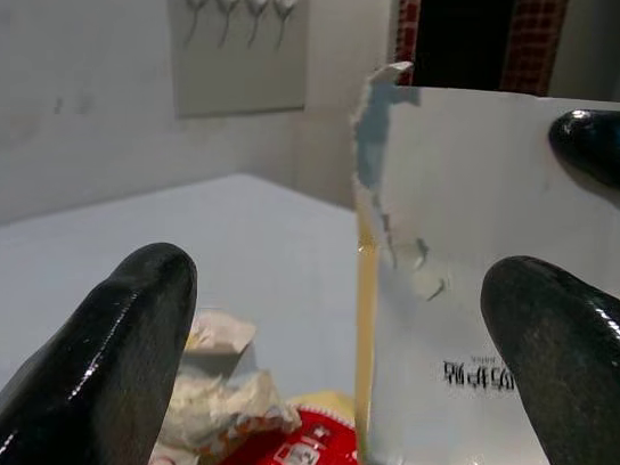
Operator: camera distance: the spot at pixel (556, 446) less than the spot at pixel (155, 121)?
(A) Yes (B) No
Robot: A
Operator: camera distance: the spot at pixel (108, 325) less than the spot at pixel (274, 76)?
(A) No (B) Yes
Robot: B
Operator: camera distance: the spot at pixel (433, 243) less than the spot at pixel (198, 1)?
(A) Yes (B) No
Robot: A
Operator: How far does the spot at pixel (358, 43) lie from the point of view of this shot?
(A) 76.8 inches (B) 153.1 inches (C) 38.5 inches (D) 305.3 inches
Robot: C
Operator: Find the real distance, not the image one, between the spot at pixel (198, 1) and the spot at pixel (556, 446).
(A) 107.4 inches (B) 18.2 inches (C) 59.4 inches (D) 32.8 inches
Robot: D
